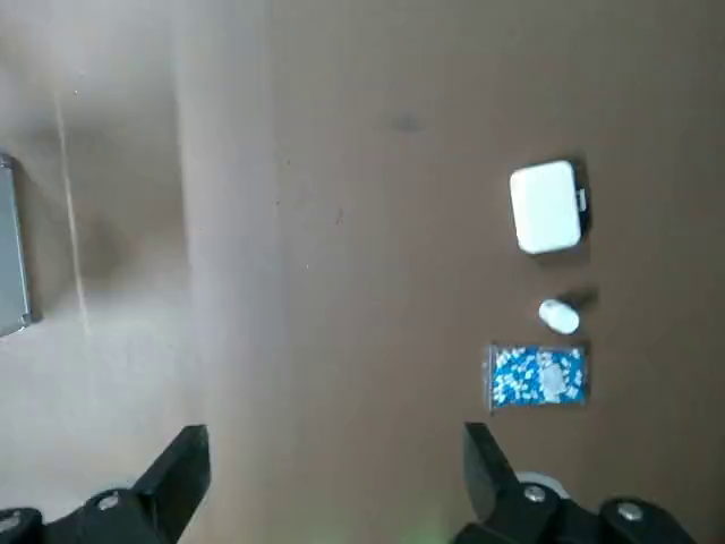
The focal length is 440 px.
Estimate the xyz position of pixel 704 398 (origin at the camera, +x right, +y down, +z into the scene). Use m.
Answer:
(0.485, 0.177, 0.620)

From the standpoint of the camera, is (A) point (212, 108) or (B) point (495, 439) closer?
(A) point (212, 108)

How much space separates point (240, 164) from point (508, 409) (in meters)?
0.510

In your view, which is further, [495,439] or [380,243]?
[495,439]

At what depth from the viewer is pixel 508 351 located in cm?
61.5

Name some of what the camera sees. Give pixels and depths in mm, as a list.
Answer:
- blue packet (539, 375): 615 mm
- small white vial (559, 314): 568 mm
- white box (544, 207): 554 mm

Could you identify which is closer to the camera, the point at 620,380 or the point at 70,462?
the point at 620,380

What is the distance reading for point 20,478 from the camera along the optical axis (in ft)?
2.236

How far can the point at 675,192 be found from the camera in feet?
1.889

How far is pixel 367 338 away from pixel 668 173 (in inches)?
18.01

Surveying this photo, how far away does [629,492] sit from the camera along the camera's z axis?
0.647 meters

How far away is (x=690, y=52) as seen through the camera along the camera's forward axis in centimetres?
54.8

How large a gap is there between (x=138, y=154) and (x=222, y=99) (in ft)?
0.455

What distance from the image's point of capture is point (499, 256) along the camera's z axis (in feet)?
1.963

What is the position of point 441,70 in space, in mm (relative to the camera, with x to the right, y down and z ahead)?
(99, -261, 562)

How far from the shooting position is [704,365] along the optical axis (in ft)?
2.010

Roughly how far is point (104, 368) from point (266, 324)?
0.257 meters

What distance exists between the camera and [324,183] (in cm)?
59.0
